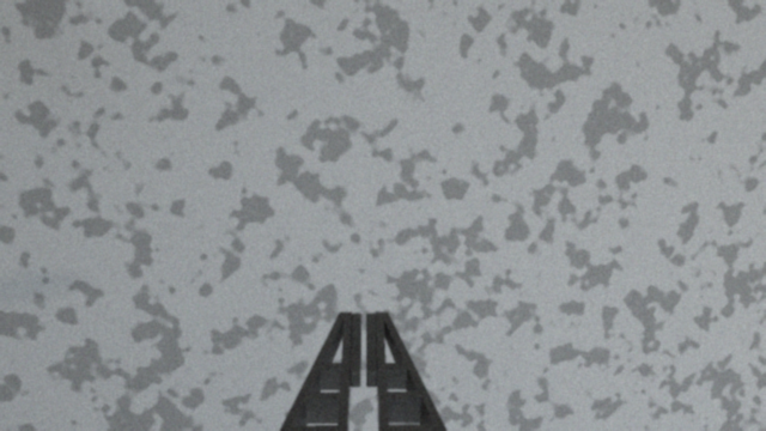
Operator: From where the fingers are now, what move reaches the point at <76, 389>? Give all three directions. Round it. Reply in plain English.
Robot: I can touch the point at <76, 389> with my fingertips by moving 9 cm to the left, 4 cm down and 2 cm forward.
Operator: whats the distance to the point at <353, 281> from the gripper fingers
Round it. Reply in plain English.
Robot: The point at <353, 281> is located 4 cm from the end effector's fingertips.
Operator: need to line up on the point at <2, 86>, how much each way
Round it. Reply in plain English.
Robot: You point straight at the point at <2, 86> after moving 10 cm to the left and 4 cm up.
Operator: With 7 cm more along my pointing direction, would I still be short of the point at <2, 86>?
Robot: No.
